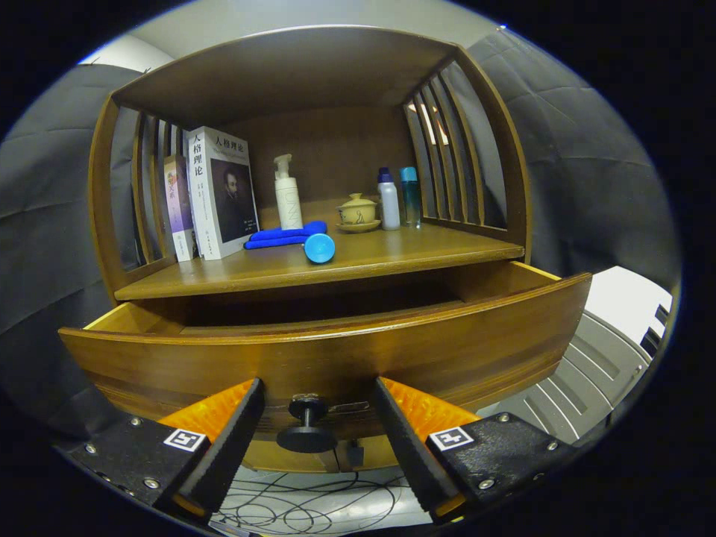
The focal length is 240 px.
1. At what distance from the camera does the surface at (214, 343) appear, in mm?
114
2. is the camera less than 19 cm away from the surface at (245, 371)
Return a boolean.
true
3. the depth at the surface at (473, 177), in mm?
319
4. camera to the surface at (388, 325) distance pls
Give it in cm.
12.8
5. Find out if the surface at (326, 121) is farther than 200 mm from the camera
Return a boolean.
true
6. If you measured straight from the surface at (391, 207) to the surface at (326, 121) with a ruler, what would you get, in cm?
30.9
